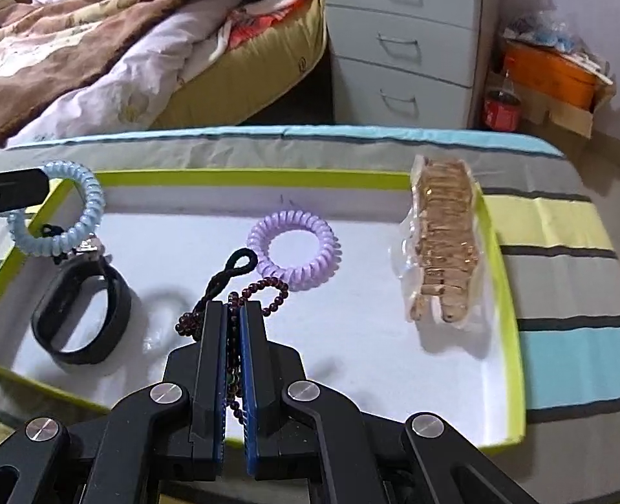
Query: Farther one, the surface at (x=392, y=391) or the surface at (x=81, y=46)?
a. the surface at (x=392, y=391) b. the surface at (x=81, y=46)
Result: b. the surface at (x=81, y=46)
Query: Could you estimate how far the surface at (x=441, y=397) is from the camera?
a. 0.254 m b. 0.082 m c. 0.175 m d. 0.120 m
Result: c. 0.175 m
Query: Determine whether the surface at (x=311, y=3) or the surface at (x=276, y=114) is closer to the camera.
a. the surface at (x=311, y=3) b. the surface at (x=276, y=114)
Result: a. the surface at (x=311, y=3)
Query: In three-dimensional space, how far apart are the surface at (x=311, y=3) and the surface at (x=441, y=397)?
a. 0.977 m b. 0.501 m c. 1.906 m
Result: a. 0.977 m
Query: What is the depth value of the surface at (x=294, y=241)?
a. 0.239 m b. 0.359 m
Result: a. 0.239 m
